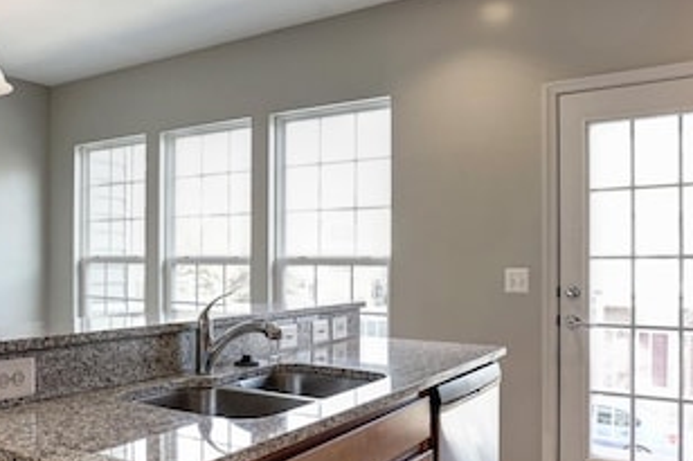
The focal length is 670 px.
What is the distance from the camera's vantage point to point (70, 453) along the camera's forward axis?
111 cm

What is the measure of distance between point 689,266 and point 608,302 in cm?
35

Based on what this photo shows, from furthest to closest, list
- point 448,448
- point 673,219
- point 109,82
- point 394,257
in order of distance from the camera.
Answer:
point 109,82 > point 394,257 > point 673,219 > point 448,448

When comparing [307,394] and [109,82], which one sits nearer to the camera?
[307,394]

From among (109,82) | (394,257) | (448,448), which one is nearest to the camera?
(448,448)

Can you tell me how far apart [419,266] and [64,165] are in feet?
10.5

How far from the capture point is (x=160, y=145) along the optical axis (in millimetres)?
4770

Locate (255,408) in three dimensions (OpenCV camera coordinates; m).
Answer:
(-0.26, 0.50, 1.83)

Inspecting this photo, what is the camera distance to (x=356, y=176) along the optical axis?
13.6ft

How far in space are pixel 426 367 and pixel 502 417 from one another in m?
1.49

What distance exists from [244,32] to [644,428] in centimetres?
312

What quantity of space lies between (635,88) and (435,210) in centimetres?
106

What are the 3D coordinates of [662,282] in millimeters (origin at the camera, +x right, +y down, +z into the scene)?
(1367, 239, 3284)

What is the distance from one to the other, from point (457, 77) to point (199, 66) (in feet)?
6.09

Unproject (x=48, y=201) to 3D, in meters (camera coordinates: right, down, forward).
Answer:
(-2.54, -0.25, 5.36)

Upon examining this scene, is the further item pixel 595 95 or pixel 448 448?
pixel 595 95

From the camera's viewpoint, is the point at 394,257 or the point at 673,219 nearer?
the point at 673,219

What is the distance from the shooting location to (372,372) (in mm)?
2082

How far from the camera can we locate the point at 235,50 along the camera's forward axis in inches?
176

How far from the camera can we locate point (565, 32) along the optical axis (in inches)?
137

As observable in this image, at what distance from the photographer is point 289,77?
14.0 feet

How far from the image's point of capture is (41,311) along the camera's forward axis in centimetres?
541

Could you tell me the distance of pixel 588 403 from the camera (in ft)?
11.1
